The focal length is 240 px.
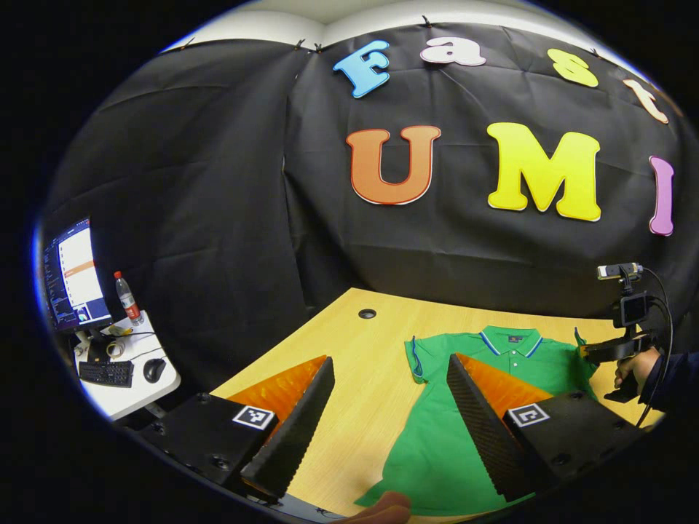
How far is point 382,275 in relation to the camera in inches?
30.28

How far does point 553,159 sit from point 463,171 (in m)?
0.27

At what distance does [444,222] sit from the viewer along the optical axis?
608mm

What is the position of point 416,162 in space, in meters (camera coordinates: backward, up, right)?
(-0.603, 0.333, 0.184)

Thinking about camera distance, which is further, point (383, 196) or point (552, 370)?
point (383, 196)

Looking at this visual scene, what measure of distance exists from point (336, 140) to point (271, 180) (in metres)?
0.28

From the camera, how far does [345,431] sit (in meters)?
0.28

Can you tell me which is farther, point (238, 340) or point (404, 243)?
point (238, 340)

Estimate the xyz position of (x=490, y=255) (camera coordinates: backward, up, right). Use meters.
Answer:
(-0.559, 0.022, 0.386)

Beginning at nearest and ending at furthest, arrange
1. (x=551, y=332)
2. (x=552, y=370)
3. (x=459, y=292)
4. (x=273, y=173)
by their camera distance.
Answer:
(x=552, y=370) → (x=551, y=332) → (x=459, y=292) → (x=273, y=173)

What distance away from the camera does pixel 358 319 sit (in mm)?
625

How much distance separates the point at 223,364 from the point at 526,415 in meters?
0.99

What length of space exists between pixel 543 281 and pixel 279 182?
0.95 meters

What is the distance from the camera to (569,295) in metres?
0.45

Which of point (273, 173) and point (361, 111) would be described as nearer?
point (361, 111)

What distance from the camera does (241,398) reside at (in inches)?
3.47

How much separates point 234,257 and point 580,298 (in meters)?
1.13

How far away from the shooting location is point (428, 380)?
0.37 m

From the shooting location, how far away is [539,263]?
48.0 centimetres

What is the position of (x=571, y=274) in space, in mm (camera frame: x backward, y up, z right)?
(-429, -37, 610)

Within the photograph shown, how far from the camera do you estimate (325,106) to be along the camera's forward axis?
0.70m

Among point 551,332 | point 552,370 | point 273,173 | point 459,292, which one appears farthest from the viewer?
point 273,173

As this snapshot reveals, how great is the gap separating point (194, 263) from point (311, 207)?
47.0cm
